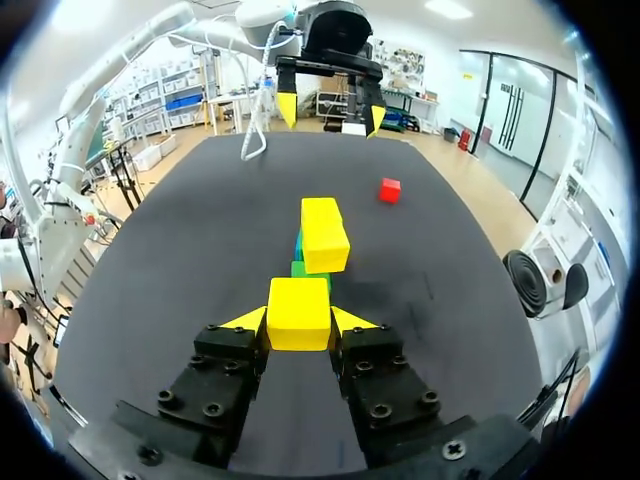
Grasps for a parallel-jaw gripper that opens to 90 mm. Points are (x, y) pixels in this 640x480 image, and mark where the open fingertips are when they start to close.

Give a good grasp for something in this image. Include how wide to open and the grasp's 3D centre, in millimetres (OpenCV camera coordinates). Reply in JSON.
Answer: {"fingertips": [[374, 190], [402, 197]], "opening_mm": 53, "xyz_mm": [143, -67, 343]}

